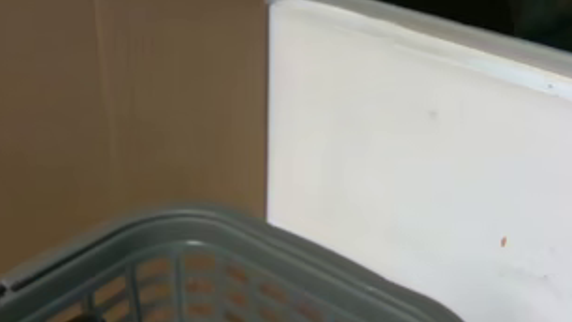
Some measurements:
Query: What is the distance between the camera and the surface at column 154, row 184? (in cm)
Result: The depth is 72.2 cm.
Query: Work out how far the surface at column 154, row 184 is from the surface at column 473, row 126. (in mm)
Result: I'd say 362 mm.
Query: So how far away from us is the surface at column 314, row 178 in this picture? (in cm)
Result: Maybe 81.4 cm.
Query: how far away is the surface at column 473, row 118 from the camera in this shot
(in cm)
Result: It's about 62.1 cm away.
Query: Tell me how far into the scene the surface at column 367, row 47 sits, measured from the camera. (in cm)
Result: I'd estimate 68.6 cm.
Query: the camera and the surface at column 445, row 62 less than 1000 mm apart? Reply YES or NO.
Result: YES.
